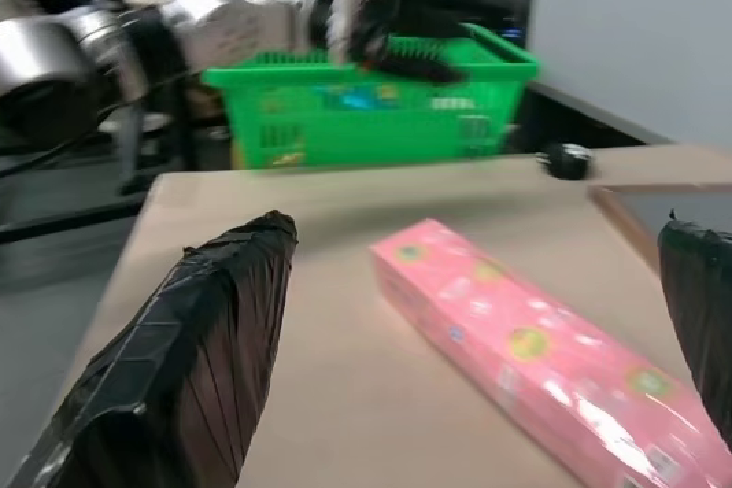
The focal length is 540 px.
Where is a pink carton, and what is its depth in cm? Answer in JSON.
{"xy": [638, 437], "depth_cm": 24.8}
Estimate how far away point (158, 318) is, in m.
0.064
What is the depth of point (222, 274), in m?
0.073
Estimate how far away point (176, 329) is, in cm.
6.2
